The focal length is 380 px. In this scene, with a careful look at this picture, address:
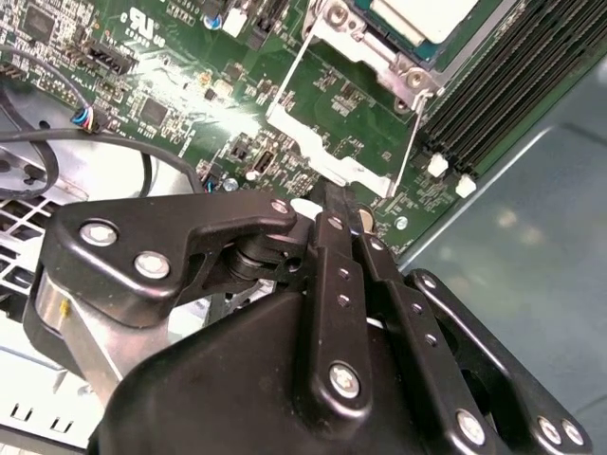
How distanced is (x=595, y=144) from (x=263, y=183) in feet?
0.509

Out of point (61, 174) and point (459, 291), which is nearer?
point (459, 291)

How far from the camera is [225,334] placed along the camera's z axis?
0.069 metres

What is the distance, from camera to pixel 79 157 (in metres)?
0.214

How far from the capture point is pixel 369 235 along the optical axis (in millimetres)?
136

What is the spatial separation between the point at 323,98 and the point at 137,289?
146 millimetres

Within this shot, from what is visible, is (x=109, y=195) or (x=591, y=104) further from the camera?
(x=109, y=195)

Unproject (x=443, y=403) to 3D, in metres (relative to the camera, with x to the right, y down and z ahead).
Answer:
(0.025, 0.032, 0.067)

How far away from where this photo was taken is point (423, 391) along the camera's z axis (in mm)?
71

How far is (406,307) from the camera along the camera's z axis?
3.64 inches

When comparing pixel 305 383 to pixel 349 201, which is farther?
pixel 349 201

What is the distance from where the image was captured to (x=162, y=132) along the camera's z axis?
0.193 metres

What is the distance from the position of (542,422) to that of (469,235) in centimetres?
12.7

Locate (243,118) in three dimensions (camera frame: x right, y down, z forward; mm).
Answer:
(-30, -54, 189)

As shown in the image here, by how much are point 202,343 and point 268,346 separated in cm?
1.3

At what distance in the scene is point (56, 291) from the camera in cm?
7.0

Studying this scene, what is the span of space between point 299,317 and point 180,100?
0.471ft

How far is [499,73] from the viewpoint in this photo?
0.579 ft

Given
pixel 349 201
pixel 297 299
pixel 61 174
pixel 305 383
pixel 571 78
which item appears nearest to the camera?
pixel 305 383

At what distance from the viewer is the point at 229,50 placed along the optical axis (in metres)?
0.173

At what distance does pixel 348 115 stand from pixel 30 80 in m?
0.155

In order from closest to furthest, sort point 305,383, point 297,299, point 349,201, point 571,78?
1. point 305,383
2. point 297,299
3. point 349,201
4. point 571,78

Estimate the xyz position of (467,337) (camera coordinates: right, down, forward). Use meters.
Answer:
(0.046, 0.031, 0.104)
